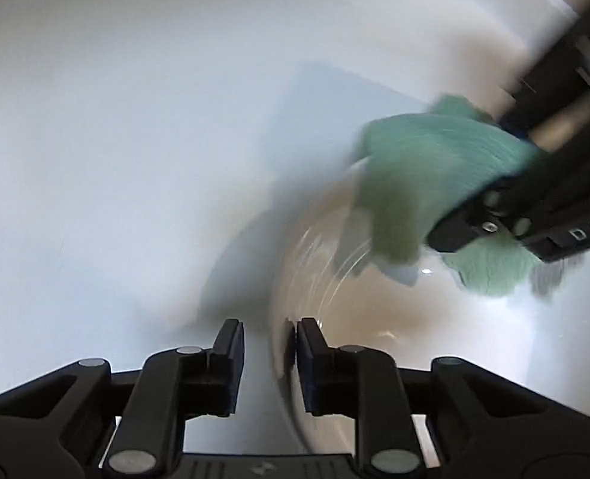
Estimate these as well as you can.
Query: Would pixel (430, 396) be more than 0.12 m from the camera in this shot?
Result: no
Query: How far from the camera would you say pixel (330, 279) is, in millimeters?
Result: ~197 mm
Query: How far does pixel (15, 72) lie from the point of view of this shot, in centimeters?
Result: ~27.8 cm
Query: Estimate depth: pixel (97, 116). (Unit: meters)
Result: ~0.264 m
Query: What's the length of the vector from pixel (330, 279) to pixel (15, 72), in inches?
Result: ~11.2 in
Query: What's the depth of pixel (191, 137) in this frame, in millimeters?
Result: ~262 mm
